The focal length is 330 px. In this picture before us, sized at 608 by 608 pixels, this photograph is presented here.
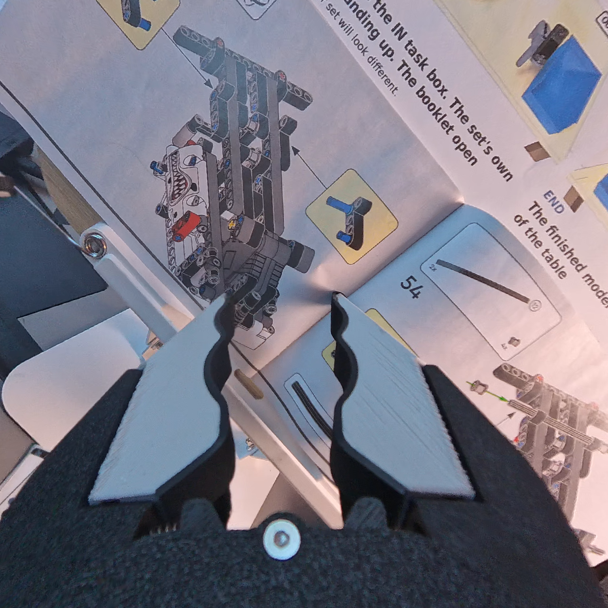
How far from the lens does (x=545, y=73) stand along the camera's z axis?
0.462 ft

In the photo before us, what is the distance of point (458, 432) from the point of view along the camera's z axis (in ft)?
0.24

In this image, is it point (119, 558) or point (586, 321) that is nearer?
point (119, 558)

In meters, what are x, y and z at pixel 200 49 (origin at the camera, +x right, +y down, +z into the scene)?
(-0.045, -0.107, 0.146)

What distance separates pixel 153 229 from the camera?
152mm

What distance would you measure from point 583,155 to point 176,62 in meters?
0.17

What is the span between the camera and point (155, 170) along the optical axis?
0.15 meters

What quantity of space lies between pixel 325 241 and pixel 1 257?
0.29 metres

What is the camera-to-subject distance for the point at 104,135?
0.495 feet

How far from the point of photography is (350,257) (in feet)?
0.49

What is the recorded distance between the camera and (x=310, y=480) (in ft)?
0.48

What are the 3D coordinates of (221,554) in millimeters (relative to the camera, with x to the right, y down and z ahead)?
(-13, 38, 46)

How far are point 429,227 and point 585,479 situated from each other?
13.5 centimetres

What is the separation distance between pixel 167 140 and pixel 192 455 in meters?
0.14

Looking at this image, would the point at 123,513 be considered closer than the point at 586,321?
Yes

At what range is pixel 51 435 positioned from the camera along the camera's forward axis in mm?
216

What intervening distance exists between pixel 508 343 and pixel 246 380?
0.12 m

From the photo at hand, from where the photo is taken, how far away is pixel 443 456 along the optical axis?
6.8 centimetres

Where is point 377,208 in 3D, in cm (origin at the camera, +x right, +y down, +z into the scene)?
(3.0, -4.0, 14.6)

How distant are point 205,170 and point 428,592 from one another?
0.16m
